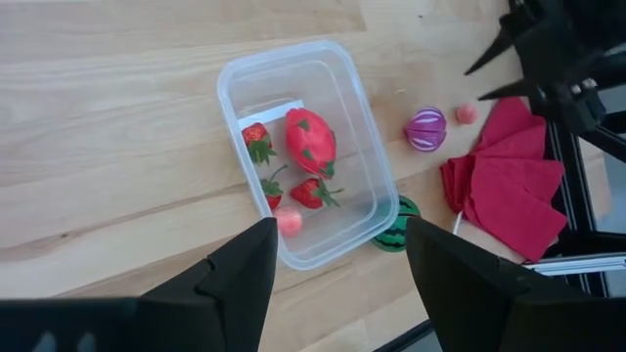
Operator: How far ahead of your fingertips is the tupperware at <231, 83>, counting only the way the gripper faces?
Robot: 15 cm ahead.
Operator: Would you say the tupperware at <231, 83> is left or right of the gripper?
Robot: Left, I think.
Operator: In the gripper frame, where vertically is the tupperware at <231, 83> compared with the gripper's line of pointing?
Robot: I'd say 4 cm up.
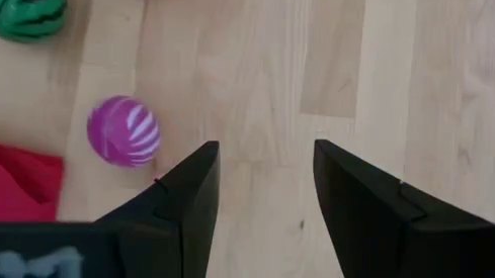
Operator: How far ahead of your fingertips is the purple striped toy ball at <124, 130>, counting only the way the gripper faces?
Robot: 10 cm ahead.
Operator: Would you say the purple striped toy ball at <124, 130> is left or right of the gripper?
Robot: Left, I think.
